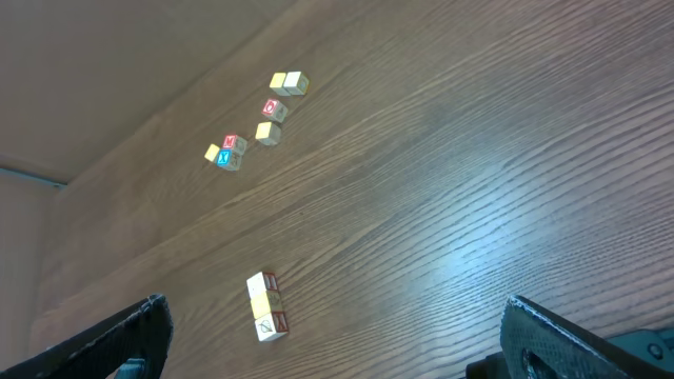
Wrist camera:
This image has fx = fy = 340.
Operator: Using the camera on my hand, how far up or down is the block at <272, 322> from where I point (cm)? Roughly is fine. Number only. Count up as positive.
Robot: -29
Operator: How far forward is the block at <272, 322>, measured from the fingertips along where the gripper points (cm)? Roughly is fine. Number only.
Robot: 27
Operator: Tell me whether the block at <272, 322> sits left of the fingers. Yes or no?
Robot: yes
